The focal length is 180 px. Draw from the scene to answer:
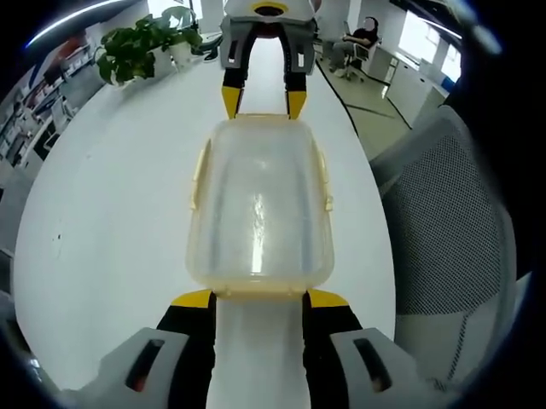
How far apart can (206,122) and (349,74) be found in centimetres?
301.4

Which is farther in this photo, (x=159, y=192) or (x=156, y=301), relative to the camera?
(x=159, y=192)

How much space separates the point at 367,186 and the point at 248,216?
0.180m

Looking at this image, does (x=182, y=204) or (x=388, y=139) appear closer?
(x=182, y=204)

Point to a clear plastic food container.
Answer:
(258, 209)

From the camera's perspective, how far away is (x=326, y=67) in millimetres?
2272

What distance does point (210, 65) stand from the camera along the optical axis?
450 mm

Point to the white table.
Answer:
(110, 213)

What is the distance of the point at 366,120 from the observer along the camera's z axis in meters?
1.594

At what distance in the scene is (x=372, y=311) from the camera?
161 millimetres

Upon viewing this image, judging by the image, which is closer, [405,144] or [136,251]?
[136,251]

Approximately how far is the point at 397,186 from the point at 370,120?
6.178 feet

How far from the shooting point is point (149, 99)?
35.8 centimetres

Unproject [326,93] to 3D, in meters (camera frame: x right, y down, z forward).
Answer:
(0.144, -0.275, 0.361)

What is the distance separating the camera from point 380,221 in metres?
0.215

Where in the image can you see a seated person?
(363, 38)

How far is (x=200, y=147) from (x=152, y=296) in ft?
0.736

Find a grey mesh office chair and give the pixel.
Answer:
(452, 230)

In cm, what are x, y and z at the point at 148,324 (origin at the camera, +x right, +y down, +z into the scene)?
(-14.1, 14.1, 14.4)

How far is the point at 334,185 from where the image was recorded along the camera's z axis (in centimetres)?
23.7

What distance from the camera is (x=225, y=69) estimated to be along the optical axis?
0.492ft
